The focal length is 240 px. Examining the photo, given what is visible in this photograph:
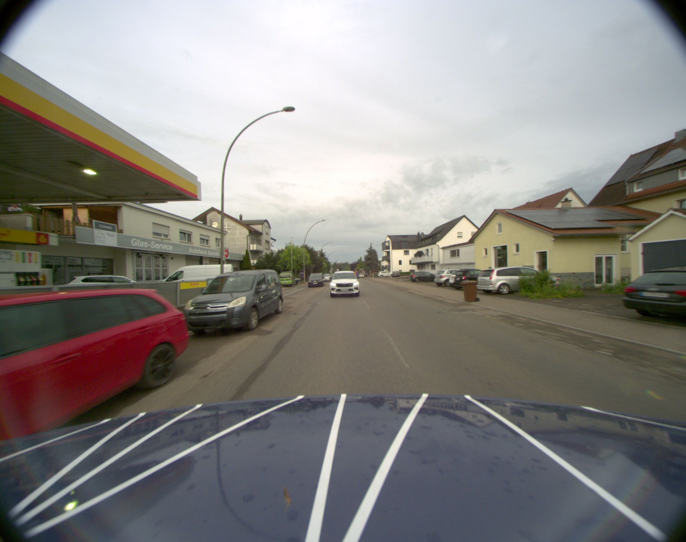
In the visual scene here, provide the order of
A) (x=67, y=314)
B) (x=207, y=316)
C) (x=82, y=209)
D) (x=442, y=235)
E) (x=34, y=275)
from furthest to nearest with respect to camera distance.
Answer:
(x=442, y=235) → (x=82, y=209) → (x=34, y=275) → (x=207, y=316) → (x=67, y=314)

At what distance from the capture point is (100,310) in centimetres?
290

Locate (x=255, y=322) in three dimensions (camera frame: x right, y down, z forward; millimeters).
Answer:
(-2581, 1421, 6983)

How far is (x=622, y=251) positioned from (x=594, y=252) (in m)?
3.73

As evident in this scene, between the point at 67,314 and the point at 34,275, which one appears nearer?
the point at 67,314

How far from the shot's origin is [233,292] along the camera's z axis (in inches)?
329

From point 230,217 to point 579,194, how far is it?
51.8m

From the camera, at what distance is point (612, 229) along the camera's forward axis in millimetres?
15141

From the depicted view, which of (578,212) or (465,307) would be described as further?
(578,212)

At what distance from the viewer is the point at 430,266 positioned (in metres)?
38.0

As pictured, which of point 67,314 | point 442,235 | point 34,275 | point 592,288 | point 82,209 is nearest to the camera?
point 67,314

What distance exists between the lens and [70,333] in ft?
8.17

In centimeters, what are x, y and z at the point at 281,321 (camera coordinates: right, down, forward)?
(-224, 168, 853)

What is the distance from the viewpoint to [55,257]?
14331mm

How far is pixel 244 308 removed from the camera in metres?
6.52

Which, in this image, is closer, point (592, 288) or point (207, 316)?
point (207, 316)

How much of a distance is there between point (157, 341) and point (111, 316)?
709mm

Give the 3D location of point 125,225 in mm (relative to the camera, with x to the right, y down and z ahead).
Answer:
(-16389, -3593, 18018)

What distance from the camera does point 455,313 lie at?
9.02m

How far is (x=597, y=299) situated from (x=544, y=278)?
86.1 inches

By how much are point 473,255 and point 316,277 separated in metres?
19.6

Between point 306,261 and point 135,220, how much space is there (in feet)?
84.0

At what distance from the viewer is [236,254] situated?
3453 centimetres
